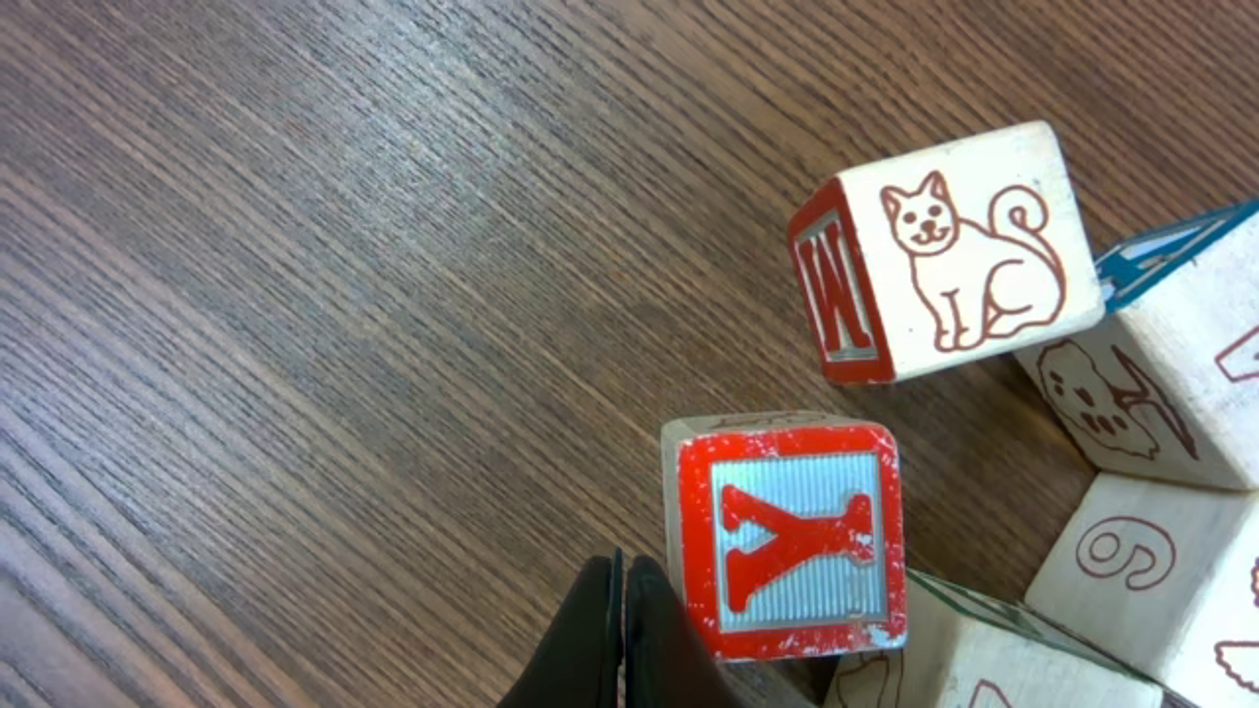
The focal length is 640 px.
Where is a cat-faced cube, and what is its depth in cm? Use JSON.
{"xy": [1147, 382], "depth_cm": 8.9}
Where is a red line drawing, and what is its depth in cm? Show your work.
Location: (998, 303)
Opposite edges: (913, 273), (1044, 229)
Span in pixels = sqrt((1044 - 913)^2 + (273 - 229)^2) = 138 px
Actual span ≈ 1.9 cm
Distance from the camera = focal length * actual span / span in pixels = 640 * 1.9 / 138 = 8.8 cm
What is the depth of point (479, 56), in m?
0.117
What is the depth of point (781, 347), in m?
0.115
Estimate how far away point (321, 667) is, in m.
0.113
